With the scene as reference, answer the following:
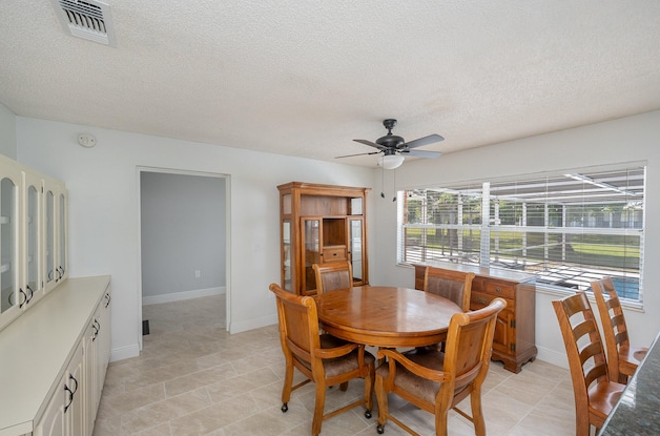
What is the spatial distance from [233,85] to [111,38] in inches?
28.0

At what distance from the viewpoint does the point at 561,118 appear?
2.67 metres

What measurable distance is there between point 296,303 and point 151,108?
206 centimetres

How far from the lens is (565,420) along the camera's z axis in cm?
214

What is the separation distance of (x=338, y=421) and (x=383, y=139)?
2189 mm

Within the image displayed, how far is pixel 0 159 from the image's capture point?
1.56 meters

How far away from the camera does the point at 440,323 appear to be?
79.5 inches

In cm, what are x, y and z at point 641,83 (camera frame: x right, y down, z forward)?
(212, -91, 200)

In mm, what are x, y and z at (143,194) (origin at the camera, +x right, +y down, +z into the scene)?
(-3115, -382, 4958)

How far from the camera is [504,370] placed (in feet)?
9.52

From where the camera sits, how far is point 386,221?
5.11 m

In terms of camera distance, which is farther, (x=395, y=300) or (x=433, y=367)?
(x=395, y=300)

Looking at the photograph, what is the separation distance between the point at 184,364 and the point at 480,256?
12.2 ft

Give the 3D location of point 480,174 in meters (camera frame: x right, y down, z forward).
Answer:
(1.92, -0.54, 3.75)

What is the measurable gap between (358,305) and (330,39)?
1897 mm

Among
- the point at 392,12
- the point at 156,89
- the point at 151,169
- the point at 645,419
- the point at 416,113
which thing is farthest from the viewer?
the point at 151,169

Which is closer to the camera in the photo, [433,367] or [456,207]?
[433,367]

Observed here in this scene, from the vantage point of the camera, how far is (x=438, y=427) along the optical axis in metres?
1.65

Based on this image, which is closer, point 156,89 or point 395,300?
point 156,89

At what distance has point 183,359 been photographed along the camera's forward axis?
3104 millimetres

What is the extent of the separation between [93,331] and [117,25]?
1.87 metres

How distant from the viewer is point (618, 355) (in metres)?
1.80

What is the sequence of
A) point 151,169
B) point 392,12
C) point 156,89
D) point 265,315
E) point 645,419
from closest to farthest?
point 645,419, point 392,12, point 156,89, point 151,169, point 265,315
